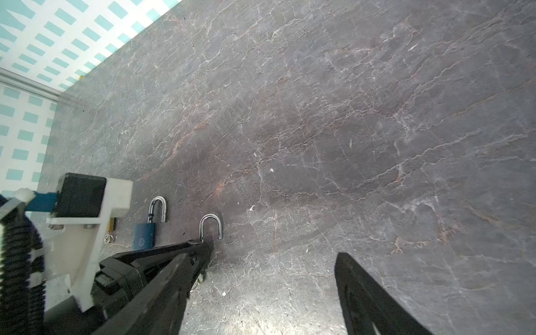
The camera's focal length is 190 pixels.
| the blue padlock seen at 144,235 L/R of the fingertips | left |
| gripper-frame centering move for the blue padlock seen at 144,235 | 171 mm to the left / 127 mm down |
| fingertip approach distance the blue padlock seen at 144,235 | 139 mm |
